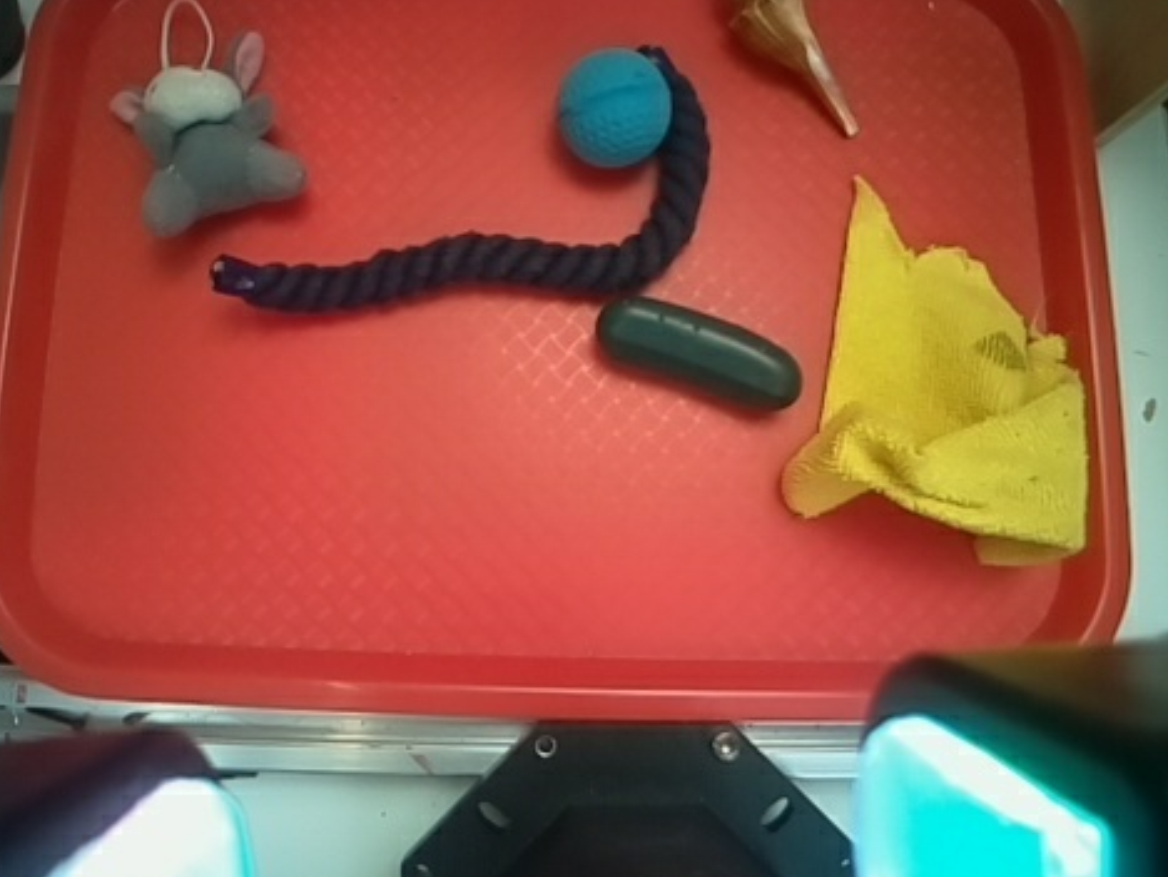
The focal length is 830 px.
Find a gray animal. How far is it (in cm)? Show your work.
Position in the image: (193, 118)
Edge pixels: (182, 67), (229, 210)
Apparent size = sqrt((229 - 182)**2 + (210 - 67)**2) = 151 px
Actual size ~ 4.9 cm
Distance = focal length * actual size / apparent size = 830 * 4.9 / 151 = 26.9 cm
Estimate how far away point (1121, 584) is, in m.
0.275
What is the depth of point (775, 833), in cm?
25.7
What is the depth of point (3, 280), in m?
0.284
